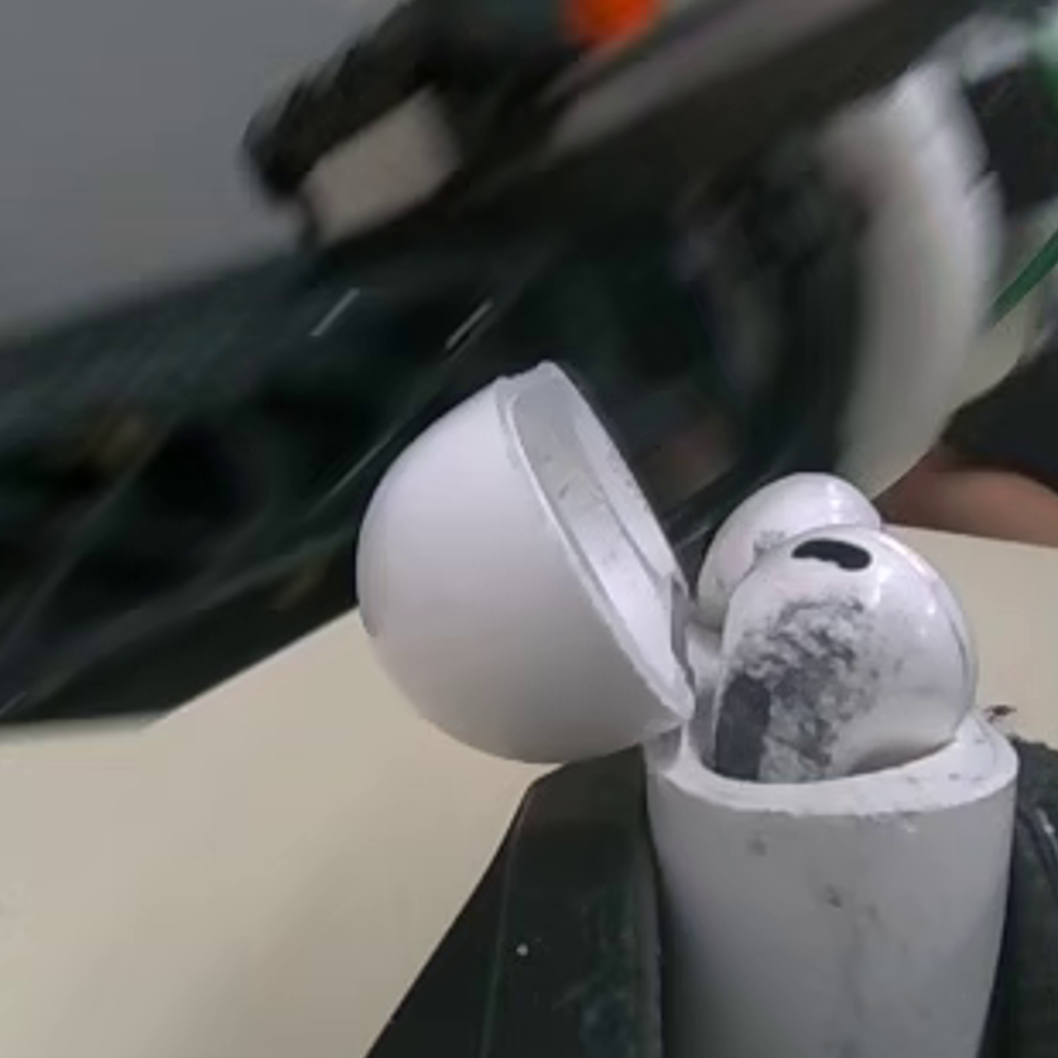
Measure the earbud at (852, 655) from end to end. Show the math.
Physical span ≈ 1.4 cm
Opposite edges: (720, 655), (974, 655)
Apparent span = 974 - 720 = 254 px
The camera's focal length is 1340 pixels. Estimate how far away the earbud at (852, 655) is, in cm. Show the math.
Depth = focal length × physical span / apparent span = 1340 × 1.4 / 254 = 7.4 cm
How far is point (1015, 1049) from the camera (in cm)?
7.2
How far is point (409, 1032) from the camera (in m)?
0.07
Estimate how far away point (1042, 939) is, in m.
0.07
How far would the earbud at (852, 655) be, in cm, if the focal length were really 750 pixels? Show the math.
Depth = focal length × physical span / apparent span = 750 × 1.4 / 254 = 4.1 cm
